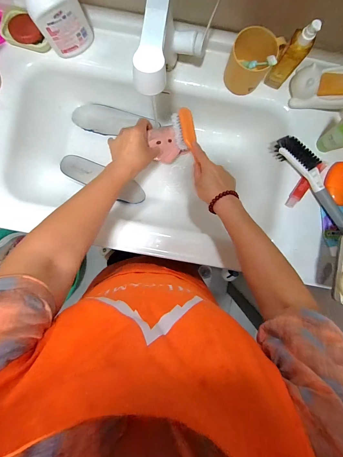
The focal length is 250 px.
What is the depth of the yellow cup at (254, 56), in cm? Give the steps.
Opposite edges: (266, 28), (234, 94)
True span ≈ 15.0 cm
Apparent span = √((266 - 234)² + (94 - 28)²) = 73 px
Distance = focal length × true span / apparent span = 250 × 15.0 / 73 = 51.4 cm
